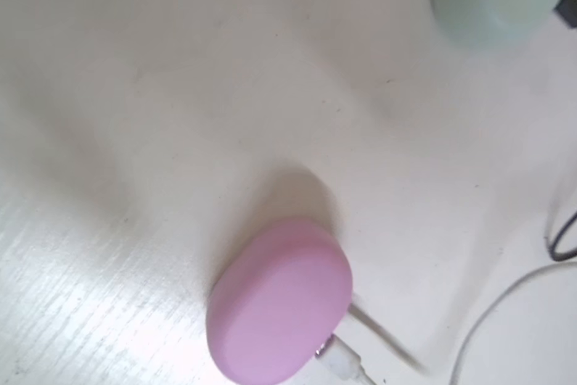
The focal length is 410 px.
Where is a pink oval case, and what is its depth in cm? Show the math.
Location: (280, 297)
Endpoints: (230, 263), (323, 344)
Span in pixels = √((323 - 230)² + (344 - 263)²) = 123 px
Actual span ≈ 4.5 cm
Distance = focal length · actual span / span in pixels = 410 · 4.5 / 123 = 15.0 cm
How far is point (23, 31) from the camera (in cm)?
11.9
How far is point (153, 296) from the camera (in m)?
0.150
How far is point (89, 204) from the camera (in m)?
0.136
